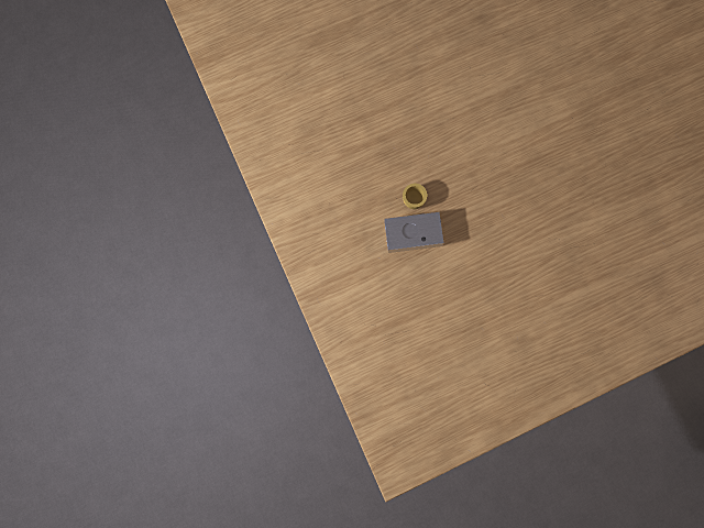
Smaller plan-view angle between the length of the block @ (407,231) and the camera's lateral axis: 7 degrees
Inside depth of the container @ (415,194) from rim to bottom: 2.0 centimeters
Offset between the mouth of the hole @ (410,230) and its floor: 0.3 centimeters
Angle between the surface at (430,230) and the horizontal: 0 degrees
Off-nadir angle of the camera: 9 degrees
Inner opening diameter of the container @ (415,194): 3.2 centimeters
